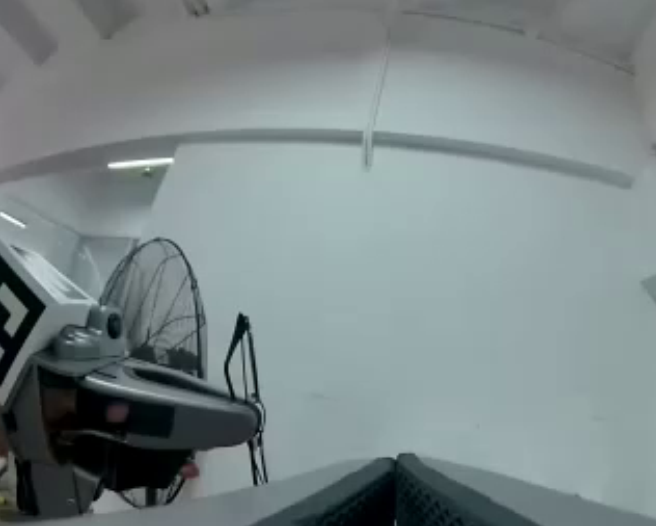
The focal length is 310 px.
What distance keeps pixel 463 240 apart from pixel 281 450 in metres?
1.087

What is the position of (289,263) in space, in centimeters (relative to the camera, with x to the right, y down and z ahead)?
(-16.0, -0.1, 131.6)

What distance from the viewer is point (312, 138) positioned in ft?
4.986

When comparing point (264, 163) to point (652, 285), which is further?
point (264, 163)

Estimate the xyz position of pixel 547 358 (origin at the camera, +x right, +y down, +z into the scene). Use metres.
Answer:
(0.810, 0.351, 0.954)

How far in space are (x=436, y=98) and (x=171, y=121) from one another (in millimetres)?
1472

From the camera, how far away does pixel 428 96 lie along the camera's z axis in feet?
4.651

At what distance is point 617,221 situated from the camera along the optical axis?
1.064 metres

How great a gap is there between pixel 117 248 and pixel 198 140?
33.82 inches

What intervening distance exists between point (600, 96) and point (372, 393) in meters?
1.962

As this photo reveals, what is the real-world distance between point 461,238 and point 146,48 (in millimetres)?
2809

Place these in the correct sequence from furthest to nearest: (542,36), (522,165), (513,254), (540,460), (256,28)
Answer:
1. (256,28)
2. (542,36)
3. (522,165)
4. (513,254)
5. (540,460)

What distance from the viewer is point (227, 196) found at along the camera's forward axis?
4.974 ft

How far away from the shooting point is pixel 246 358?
1212 millimetres

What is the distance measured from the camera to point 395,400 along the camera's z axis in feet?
3.399

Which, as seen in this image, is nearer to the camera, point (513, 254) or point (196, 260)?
point (513, 254)

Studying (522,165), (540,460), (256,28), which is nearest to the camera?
(540,460)

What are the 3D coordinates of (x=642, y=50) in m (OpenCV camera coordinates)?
(1.767, -1.359, 1.118)

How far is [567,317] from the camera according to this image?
3.233 feet

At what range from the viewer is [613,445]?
76.2cm

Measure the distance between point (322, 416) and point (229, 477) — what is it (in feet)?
1.519

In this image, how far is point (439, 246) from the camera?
120.3cm
